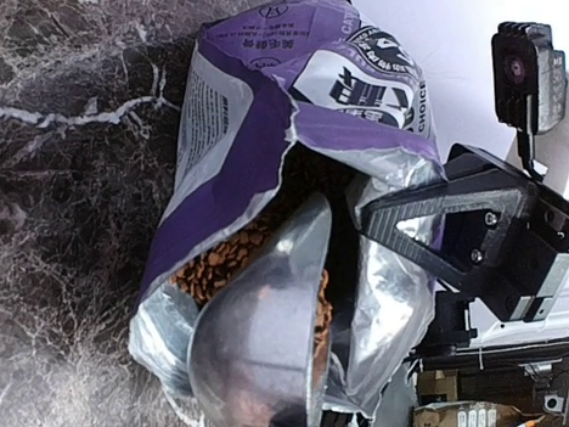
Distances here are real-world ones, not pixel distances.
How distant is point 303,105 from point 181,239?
6.8 cm

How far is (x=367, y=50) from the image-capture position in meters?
0.23

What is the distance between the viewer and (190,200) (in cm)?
17.4

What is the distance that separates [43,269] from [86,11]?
146 millimetres

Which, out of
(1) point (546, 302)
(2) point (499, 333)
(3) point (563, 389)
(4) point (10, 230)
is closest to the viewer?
(4) point (10, 230)

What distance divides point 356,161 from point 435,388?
833 millimetres

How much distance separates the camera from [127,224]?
22.0 centimetres

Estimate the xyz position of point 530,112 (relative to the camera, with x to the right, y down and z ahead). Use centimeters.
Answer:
(11.7, -4.9, 17.1)

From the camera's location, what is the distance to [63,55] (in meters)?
0.19

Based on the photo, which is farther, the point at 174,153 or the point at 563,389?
the point at 563,389

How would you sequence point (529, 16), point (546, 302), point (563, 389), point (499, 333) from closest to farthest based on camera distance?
point (546, 302), point (499, 333), point (529, 16), point (563, 389)

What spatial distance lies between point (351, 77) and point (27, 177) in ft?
0.55

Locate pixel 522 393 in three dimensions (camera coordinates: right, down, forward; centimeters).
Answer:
(51.4, 38.9, 74.4)

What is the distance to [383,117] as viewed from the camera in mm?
190

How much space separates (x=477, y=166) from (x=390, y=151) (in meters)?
0.08

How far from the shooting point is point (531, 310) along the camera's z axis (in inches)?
7.23

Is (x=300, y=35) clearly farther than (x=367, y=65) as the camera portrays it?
Yes

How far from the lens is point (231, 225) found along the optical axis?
13.9 centimetres

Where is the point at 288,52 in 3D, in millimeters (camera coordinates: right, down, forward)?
(2, -100, 247)

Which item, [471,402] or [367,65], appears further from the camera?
[471,402]

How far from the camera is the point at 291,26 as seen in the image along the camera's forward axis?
0.26 m

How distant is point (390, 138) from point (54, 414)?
0.619 ft

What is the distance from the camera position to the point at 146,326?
6.62 inches
